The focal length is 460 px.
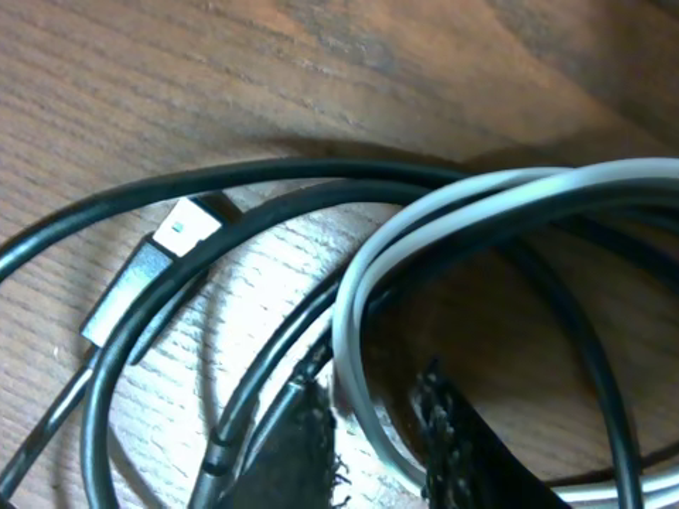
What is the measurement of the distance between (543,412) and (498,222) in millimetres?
49

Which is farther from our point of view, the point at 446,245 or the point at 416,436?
the point at 416,436

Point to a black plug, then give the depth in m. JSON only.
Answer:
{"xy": [122, 294], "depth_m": 0.107}

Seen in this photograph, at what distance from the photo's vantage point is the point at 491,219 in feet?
0.247

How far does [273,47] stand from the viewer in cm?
9.2

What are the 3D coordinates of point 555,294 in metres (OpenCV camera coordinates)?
(0.043, 0.008, 0.089)

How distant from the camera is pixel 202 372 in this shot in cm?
11.0

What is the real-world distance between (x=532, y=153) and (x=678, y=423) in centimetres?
6.5

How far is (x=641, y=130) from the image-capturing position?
0.083 m

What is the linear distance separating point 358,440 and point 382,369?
19mm

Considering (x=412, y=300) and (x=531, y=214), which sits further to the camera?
(x=412, y=300)

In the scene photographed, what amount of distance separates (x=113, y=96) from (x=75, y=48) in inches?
0.49

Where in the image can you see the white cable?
[567, 184]

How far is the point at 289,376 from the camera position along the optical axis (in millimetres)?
105

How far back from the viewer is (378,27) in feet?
0.287

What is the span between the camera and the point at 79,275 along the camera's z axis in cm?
11.1

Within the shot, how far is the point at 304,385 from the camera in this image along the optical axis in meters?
0.099

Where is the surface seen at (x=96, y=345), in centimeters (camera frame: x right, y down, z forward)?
(-5.8, 2.2, 11.3)
